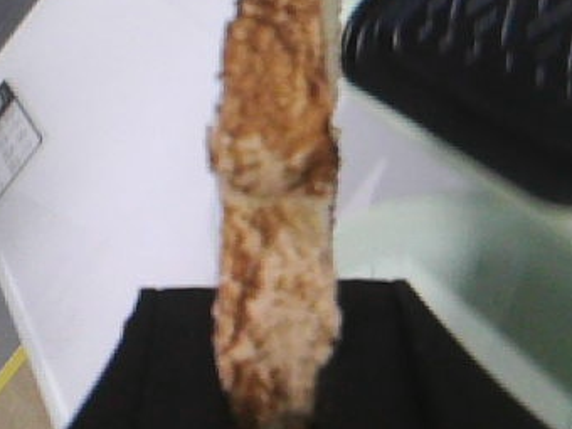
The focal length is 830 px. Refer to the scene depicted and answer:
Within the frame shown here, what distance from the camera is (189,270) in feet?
1.296

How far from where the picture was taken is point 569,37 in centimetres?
23.3

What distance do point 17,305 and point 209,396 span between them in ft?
1.380

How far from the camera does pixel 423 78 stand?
0.259 metres

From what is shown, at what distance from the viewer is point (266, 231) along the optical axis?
0.321 ft

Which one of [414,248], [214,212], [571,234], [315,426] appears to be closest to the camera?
[315,426]

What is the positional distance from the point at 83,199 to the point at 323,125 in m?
0.411

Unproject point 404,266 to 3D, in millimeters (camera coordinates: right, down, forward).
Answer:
(42, 18, 301)

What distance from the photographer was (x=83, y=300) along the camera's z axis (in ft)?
1.454

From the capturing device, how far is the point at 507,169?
0.730ft

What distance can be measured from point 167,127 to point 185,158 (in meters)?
0.036

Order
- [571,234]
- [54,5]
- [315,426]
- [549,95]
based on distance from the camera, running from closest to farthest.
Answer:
[315,426], [571,234], [549,95], [54,5]

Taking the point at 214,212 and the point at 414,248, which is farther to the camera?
the point at 214,212

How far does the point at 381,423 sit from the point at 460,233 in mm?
191

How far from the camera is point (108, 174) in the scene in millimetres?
482

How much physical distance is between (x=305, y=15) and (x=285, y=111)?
0.048 ft

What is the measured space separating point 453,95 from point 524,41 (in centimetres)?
2.6

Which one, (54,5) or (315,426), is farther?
(54,5)

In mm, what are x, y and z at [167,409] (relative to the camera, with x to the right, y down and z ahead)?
(-13, 21, 93)

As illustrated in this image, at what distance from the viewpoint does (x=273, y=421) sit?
0.318 feet

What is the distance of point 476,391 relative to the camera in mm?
93

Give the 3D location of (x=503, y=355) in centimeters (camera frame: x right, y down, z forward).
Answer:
(6.7, 4.3, 26.4)

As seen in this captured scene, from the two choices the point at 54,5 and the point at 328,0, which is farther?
the point at 54,5
